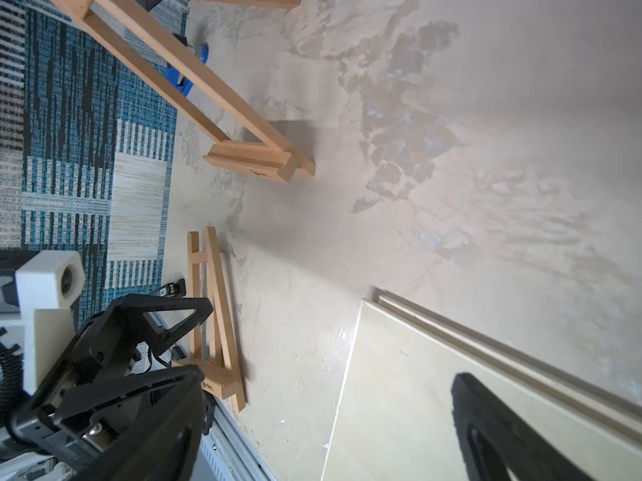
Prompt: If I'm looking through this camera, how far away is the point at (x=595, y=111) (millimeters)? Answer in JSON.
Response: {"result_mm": 163}

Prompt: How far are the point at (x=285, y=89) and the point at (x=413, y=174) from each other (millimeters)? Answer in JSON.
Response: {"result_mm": 226}

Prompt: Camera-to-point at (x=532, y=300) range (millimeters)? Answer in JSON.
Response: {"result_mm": 184}

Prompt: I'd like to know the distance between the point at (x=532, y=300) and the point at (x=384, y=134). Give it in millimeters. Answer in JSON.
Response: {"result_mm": 179}

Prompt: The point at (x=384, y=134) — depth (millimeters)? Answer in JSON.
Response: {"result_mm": 264}

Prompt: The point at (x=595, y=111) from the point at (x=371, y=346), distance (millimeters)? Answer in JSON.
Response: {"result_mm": 237}

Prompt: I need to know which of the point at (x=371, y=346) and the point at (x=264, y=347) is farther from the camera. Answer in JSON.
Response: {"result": "point at (x=264, y=347)"}

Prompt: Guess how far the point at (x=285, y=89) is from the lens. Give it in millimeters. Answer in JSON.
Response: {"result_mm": 368}

